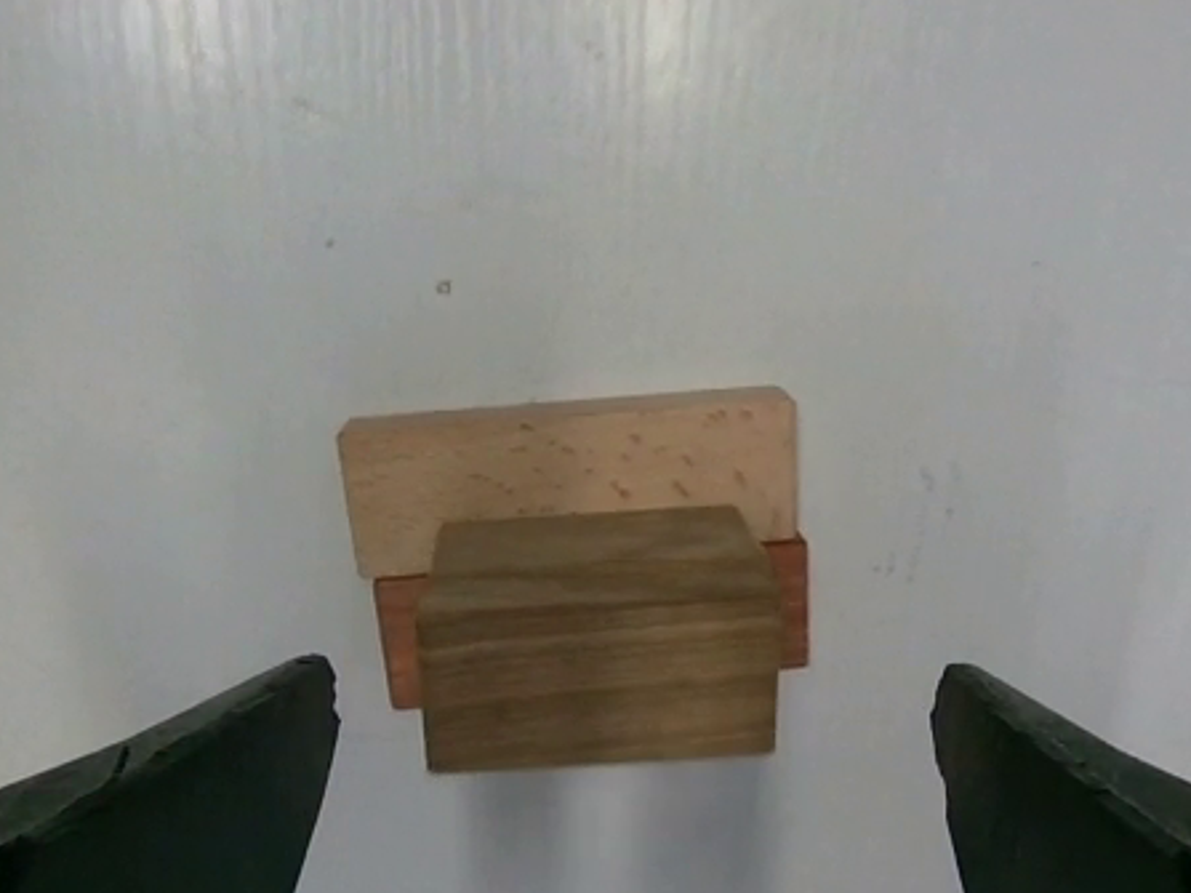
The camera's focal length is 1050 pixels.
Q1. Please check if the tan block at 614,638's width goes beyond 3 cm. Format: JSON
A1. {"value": true}

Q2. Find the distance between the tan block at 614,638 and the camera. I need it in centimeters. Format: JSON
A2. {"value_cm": 16.4}

